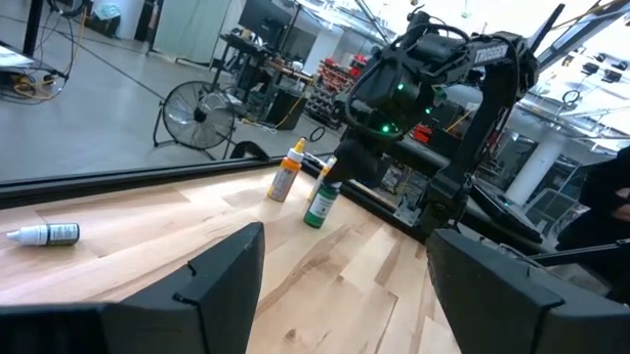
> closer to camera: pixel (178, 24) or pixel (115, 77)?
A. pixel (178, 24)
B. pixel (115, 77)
B
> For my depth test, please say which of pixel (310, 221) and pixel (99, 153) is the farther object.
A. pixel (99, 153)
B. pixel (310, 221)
A
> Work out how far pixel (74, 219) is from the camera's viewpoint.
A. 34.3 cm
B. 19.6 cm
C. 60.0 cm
A
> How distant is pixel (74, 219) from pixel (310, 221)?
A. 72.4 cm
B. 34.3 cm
B
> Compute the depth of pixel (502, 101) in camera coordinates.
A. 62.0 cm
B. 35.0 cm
A
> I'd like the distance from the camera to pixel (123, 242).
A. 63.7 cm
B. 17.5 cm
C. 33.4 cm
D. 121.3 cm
C
